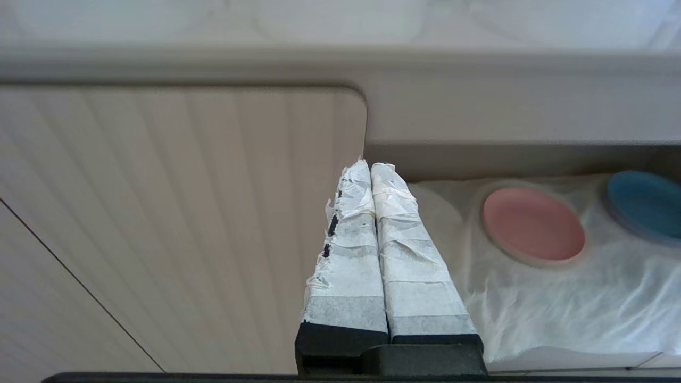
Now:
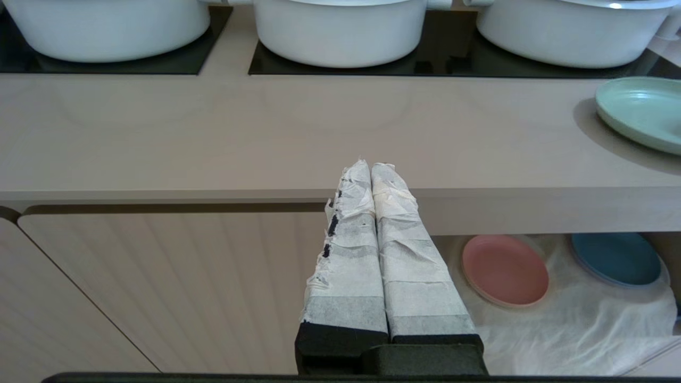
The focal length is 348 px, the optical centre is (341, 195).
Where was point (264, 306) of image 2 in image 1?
[250, 245]
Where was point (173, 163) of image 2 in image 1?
[124, 18]
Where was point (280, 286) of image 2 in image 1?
[269, 213]
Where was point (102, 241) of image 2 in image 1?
[29, 132]
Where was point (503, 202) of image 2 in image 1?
[565, 79]
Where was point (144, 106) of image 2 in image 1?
out of view
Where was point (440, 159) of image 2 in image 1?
[480, 25]
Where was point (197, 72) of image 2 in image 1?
out of view
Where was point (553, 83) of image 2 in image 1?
out of view
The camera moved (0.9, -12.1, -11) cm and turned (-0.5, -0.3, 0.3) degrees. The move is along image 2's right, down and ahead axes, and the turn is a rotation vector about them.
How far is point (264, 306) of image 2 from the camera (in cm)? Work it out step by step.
Same point in image 1: (250, 245)
Lens distortion: small
Corrected for the turn = (250, 245) rotated by (0.5, 0.3, -0.3) degrees = (252, 242)
Parallax in y = 242 - 306 = -64 px
Pixels from centre = 242 - 195 = 47 px
Depth = (focal length · move down - pixels from centre · move ahead) / parallax = (348 · (-12.1) - 47 · (-11)) / (-64) = (-4210.8 - (-517)) / (-64) = -3693.8 / (-64) = 57.7 cm
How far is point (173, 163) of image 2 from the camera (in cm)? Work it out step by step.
Same point in image 1: (124, 18)
Lens distortion: small
Corrected for the turn = (124, 18) rotated by (0.5, 0.3, -0.3) degrees = (125, 16)
Parallax in y = 16 - 163 = -147 px
Pixels from centre = 16 - 195 = -179 px
Depth = (focal length · move down - pixels from centre · move ahead) / parallax = (348 · (-12.1) - (-179) · (-11)) / (-147) = (-4210.8 - 1969) / (-147) = -6179.8 / (-147) = 42.0 cm
